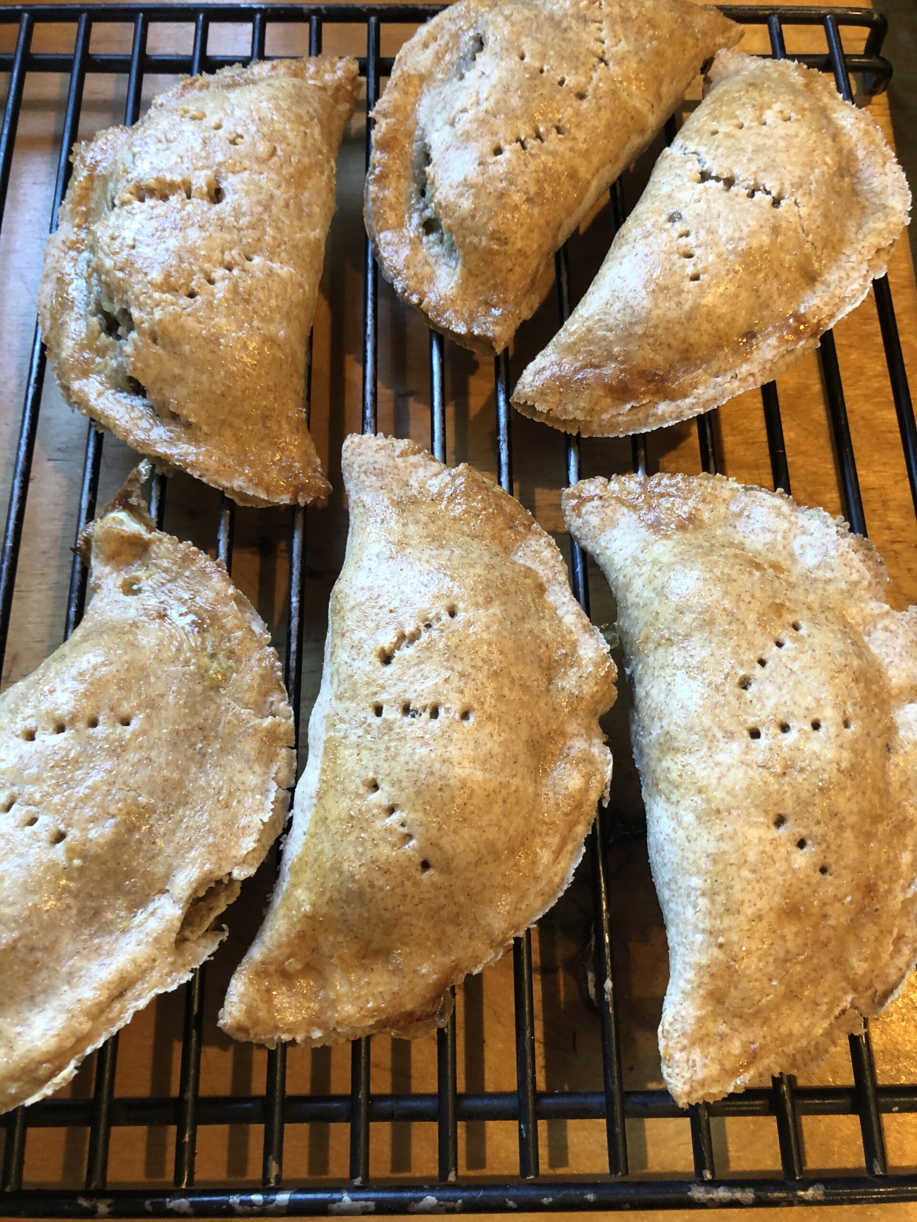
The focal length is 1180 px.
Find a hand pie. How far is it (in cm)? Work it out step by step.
Position in the image: (431, 759)
Endpoints: (362, 1033), (494, 485)
Size in the image = sqrt((494 - 362)**2 + (1033 - 485)**2) = 564 px
Physical size ~ 14.0 cm
Depth = focal length * physical size / size in the image = 1180 * 14.0 / 564 = 29.3 cm
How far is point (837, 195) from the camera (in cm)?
34.1
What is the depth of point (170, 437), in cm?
32.7
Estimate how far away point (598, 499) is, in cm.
32.7
